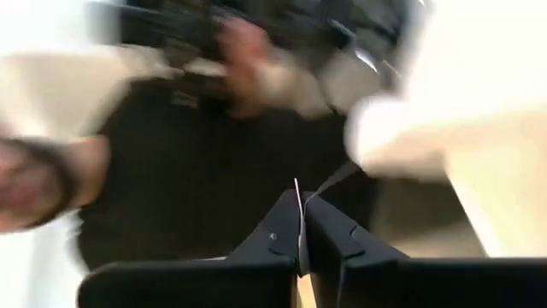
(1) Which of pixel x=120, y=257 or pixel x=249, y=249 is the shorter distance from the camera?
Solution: pixel x=249, y=249
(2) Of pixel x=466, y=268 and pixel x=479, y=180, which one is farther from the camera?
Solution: pixel x=479, y=180
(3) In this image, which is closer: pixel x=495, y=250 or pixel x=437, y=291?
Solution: pixel x=437, y=291
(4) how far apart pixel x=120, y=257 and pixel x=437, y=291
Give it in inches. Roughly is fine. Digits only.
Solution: 17
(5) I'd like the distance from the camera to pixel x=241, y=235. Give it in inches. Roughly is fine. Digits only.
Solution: 16
